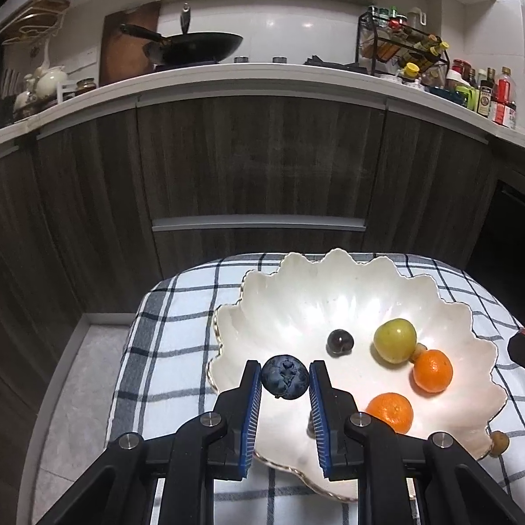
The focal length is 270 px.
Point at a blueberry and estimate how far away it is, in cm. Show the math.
Position in the image: (284, 374)
Endpoints: (284, 355), (284, 398)
Size in the image = 398 - 355 = 43 px
Physical size ≈ 2.0 cm
Distance from the camera = focal length · physical size / size in the image = 270 · 2.0 / 43 = 12.6 cm
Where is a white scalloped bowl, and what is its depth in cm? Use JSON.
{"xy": [289, 310], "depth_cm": 31.4}
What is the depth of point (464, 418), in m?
0.203
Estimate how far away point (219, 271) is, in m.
0.400
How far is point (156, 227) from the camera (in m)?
0.668
